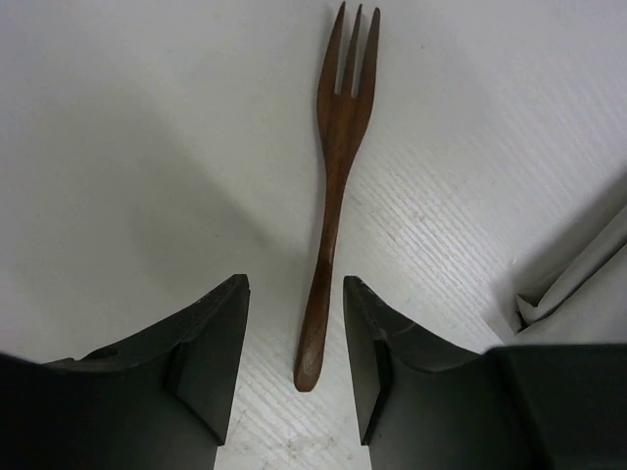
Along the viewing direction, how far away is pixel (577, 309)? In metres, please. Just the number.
0.173
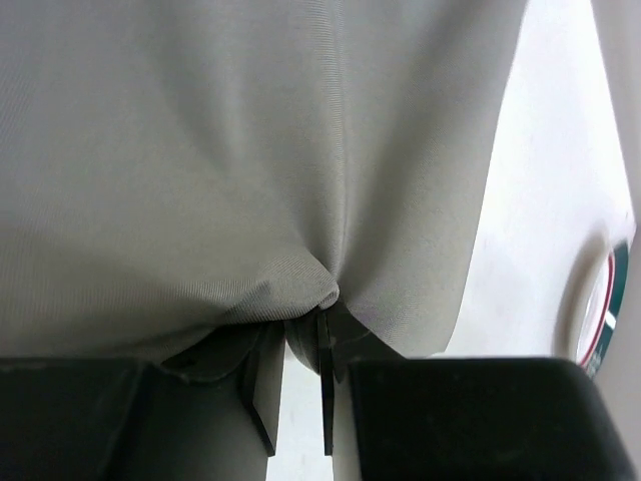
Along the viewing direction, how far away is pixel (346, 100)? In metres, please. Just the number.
0.171
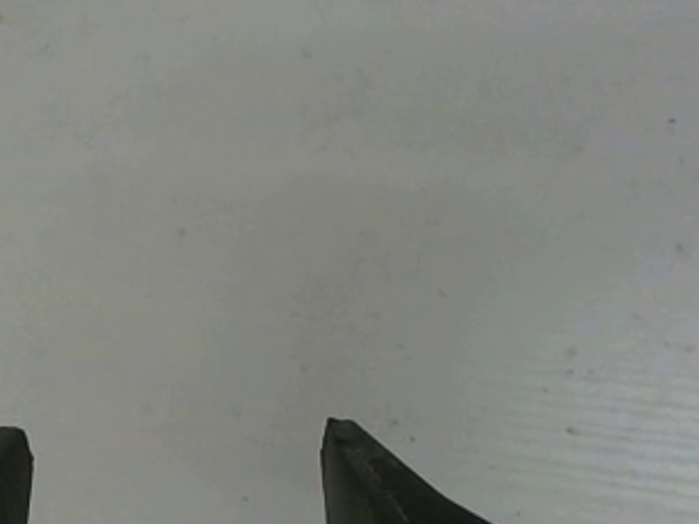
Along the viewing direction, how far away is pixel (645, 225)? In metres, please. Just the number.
0.270
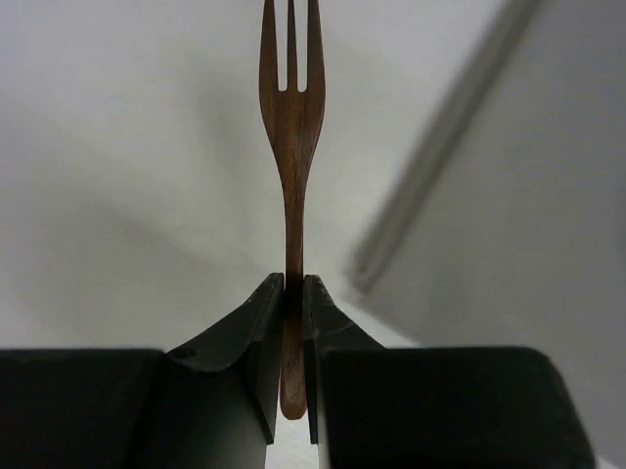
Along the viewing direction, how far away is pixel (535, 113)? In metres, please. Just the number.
0.217
